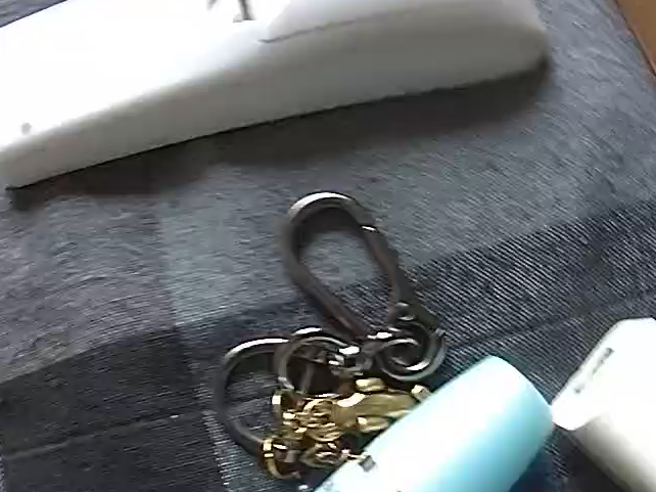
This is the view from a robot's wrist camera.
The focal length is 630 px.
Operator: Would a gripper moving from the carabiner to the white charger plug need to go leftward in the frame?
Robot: no
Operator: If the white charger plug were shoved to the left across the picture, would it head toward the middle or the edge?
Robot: the middle
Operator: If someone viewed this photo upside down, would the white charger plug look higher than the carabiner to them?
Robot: yes
